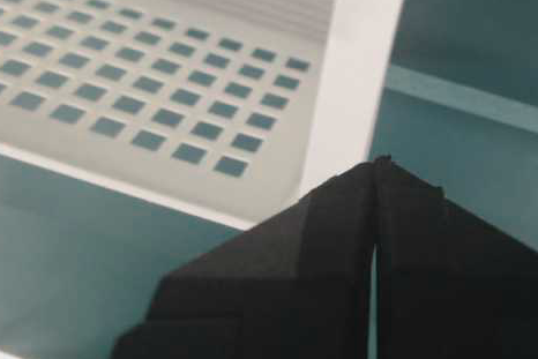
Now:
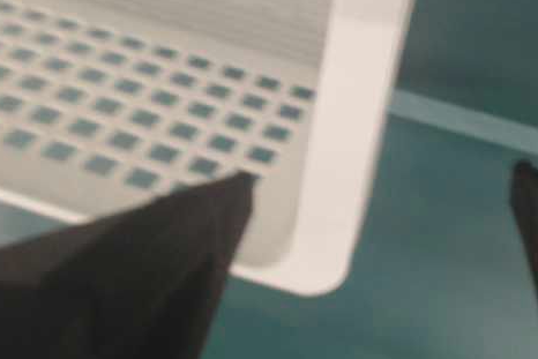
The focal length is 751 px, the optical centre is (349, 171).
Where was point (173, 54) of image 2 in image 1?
[172, 26]
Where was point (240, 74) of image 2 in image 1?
[237, 46]
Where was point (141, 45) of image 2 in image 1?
[140, 16]
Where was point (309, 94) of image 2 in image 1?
[305, 65]
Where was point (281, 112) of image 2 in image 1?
[278, 82]
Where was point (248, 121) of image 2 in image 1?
[247, 90]
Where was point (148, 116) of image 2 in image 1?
[150, 83]
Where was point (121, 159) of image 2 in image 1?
[126, 123]
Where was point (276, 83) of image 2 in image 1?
[272, 55]
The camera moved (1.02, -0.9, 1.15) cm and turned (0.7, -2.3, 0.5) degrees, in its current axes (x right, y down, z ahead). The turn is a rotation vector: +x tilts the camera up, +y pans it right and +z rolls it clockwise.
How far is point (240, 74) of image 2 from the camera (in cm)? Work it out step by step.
Match in image 1: (237, 46)
Lens distortion: small
Corrected for the turn = (237, 46) rotated by (-0.7, 2.3, -0.5) degrees = (267, 57)
Parallax in x = 267 − 240 = 27 px
Pixels from centre = 267 − 349 = -82 px
Depth = (focal length × move right − pixels from centre × move ahead) / parallax = (751 × 1.02 − (-82) × 1.15) / 27 = (766.02 − (-94.3)) / 27 = 860.32 / 27 = 31.9 cm
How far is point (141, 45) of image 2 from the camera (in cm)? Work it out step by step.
Match in image 1: (140, 16)
Lens distortion: small
Corrected for the turn = (140, 16) rotated by (-0.7, 2.3, -0.5) degrees = (171, 29)
Parallax in x = 171 − 141 = 30 px
Pixels from centre = 171 − 349 = -178 px
Depth = (focal length × move right − pixels from centre × move ahead) / parallax = (751 × 1.02 − (-178) × 1.15) / 30 = (766.02 − (-204.7)) / 30 = 970.72 / 30 = 32.4 cm
